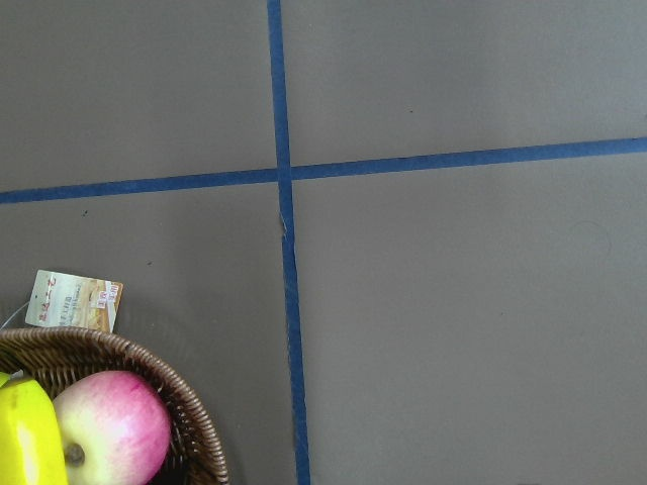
(1) Find the distance between point (168, 303) and point (29, 195). [cm]
Solution: Roughly 14.3cm
(2) Measure how far point (132, 122) and the pink apple at (107, 424) are from each other. [cm]
Solution: Roughly 21.9cm
(3) Please report the distance between the lens and point (168, 303). [cm]
Solution: Roughly 36.2cm
(4) Need to know the nearer one: point (132, 122) or the pink apple at (107, 424).
Solution: The pink apple at (107, 424)
